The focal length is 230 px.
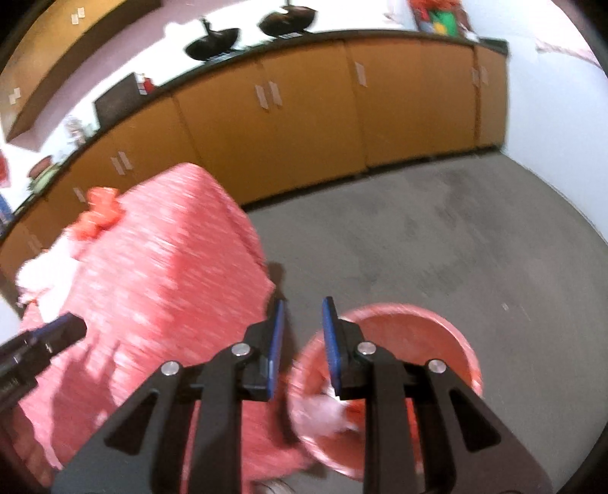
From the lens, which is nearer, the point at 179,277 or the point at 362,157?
the point at 179,277

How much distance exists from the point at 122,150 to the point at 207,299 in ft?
3.407

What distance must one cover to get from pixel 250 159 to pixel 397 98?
29.82 inches

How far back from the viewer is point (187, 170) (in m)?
0.405

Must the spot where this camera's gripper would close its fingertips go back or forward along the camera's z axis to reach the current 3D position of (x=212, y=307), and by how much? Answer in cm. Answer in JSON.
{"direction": "forward", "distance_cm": 15.3}

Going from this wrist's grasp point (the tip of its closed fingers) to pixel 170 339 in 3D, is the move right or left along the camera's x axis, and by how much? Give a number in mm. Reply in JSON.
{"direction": "left", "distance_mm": 119}

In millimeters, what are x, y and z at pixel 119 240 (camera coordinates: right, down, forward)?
(-268, -10, 264)

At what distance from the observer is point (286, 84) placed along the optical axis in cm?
79.0

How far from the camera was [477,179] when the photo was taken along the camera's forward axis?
0.964 metres

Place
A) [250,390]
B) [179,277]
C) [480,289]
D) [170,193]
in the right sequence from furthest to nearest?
[480,289], [170,193], [179,277], [250,390]

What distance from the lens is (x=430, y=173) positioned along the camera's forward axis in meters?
1.080

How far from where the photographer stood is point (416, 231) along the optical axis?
828mm

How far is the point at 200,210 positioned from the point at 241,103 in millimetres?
705

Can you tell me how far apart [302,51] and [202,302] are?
3.200 ft

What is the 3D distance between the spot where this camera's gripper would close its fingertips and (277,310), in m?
0.026

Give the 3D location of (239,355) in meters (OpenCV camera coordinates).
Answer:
(-0.022, 0.037, 0.073)

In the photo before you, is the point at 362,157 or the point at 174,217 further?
the point at 362,157

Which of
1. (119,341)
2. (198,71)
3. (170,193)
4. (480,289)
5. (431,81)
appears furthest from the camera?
(431,81)

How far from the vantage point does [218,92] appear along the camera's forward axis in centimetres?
75.8

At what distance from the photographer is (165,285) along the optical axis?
0.199 m

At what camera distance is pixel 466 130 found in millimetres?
988

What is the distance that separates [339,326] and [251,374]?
0.044 metres

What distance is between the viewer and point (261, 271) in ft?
2.035

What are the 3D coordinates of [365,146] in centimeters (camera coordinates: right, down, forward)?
(30.6, -49.1, 103.3)

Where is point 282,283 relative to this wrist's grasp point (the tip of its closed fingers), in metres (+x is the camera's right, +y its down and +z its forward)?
(-0.073, 0.088, 0.683)

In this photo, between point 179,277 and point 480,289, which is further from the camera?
point 480,289

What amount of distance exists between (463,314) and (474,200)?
619mm
